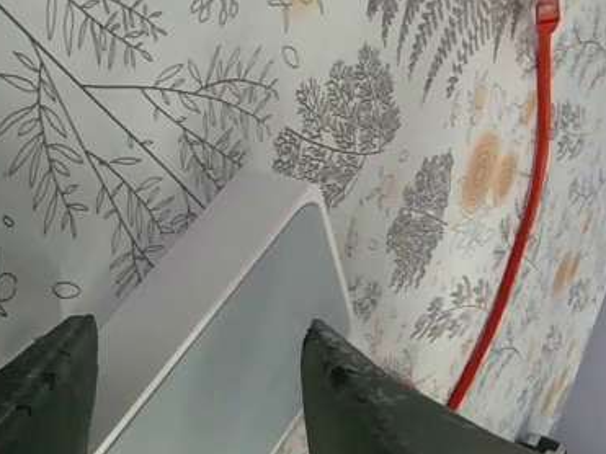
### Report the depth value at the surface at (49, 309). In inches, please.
5.8 in

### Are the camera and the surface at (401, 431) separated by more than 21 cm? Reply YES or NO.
NO

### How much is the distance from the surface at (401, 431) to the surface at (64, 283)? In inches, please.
3.5 in

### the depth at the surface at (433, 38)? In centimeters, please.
26.6 cm

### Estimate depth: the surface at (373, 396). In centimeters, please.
10.0 cm

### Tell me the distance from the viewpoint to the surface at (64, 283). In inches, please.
5.8 in

